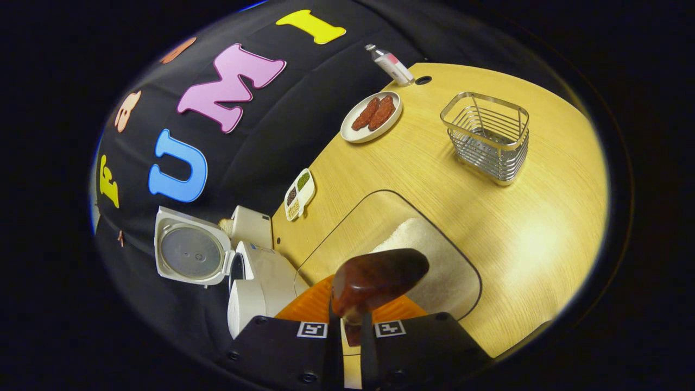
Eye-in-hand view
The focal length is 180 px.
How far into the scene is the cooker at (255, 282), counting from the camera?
Around 21.7 centimeters
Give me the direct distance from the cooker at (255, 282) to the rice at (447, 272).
Around 28.1 centimeters
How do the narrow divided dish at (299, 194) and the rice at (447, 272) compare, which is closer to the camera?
The rice
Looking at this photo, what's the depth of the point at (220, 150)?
Around 49.1 centimeters
